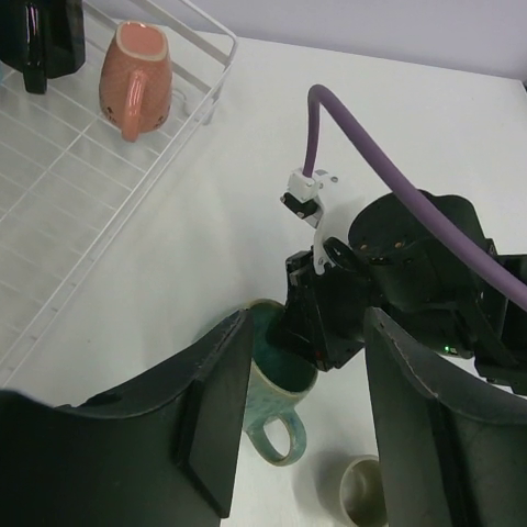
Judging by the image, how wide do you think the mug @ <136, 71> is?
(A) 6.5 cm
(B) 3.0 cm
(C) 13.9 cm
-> A
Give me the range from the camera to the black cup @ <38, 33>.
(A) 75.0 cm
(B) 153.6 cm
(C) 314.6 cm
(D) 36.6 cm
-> D
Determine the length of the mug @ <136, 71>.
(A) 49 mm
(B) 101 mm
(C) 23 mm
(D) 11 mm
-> B
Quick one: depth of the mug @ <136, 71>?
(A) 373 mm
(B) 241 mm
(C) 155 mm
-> A
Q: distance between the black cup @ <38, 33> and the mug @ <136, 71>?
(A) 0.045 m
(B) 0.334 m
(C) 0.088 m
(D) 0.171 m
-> C
